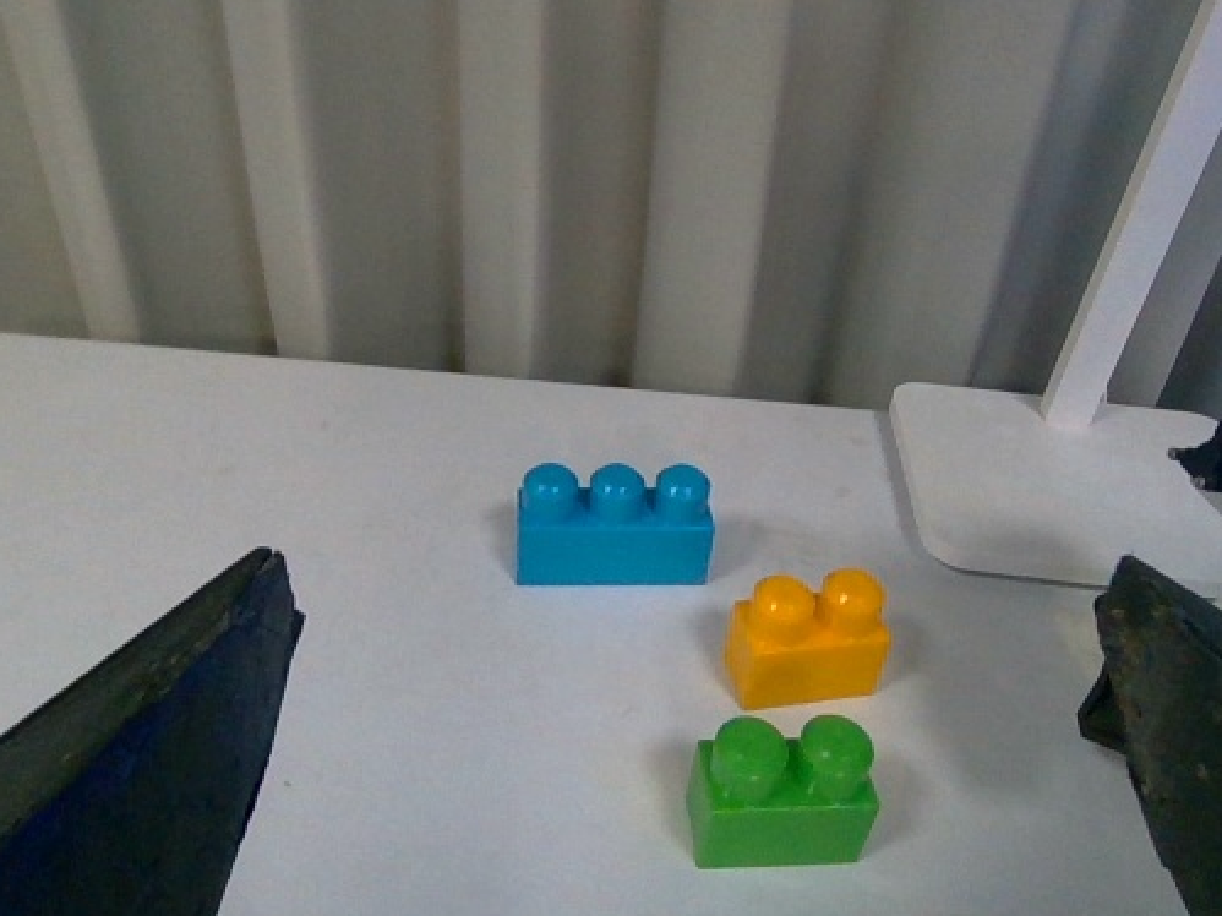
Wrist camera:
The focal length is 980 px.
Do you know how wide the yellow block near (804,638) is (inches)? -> About 2.8in
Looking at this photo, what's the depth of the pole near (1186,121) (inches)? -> About 19.5in
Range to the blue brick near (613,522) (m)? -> About 0.478m
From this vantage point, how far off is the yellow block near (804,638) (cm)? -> About 42.0cm
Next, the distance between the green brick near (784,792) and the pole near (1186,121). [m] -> About 0.394m
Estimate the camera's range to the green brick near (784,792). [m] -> About 0.359m
